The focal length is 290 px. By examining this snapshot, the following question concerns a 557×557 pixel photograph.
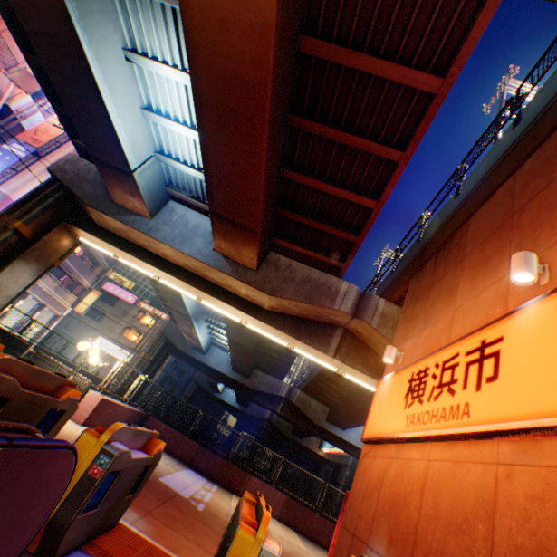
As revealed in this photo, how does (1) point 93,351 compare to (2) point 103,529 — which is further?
(1) point 93,351

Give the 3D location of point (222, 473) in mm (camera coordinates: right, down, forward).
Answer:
(-2525, 8811, 13188)

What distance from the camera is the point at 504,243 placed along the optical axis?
541 cm

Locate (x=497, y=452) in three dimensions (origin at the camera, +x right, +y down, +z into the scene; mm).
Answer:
(2621, 2077, 3431)

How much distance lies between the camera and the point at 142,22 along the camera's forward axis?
313 inches

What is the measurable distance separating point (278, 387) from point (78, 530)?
29.6m

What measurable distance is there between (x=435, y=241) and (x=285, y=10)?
7806 millimetres

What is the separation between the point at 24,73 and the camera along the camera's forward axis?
3023cm

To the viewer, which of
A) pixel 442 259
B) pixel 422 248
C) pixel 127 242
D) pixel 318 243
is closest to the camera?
pixel 442 259

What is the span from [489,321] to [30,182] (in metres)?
33.4

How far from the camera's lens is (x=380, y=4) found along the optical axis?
5.65 m

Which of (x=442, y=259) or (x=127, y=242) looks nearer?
(x=442, y=259)

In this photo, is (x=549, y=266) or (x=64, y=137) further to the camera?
(x=64, y=137)

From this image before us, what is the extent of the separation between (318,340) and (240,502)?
29.2 ft

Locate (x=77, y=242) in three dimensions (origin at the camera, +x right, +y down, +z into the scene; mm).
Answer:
(-10687, -1925, 15585)

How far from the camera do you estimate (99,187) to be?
13.9 meters

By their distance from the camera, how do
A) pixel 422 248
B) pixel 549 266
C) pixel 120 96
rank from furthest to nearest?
1. pixel 422 248
2. pixel 120 96
3. pixel 549 266

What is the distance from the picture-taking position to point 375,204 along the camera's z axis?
9.02 meters

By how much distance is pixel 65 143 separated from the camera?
27626 mm

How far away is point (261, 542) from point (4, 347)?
555 cm

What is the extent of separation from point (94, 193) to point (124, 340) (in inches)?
1419

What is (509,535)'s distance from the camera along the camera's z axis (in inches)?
112

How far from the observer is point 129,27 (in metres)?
8.38
